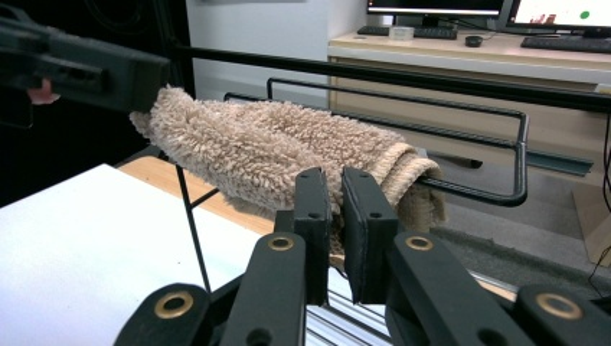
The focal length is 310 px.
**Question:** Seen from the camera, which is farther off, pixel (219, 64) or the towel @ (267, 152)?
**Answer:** Pixel (219, 64).

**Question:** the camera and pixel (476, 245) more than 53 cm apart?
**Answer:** Yes.

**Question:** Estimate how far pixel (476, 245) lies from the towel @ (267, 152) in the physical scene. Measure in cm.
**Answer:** 142.8 cm.

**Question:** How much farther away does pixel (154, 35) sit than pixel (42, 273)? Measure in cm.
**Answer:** 99.0 cm.

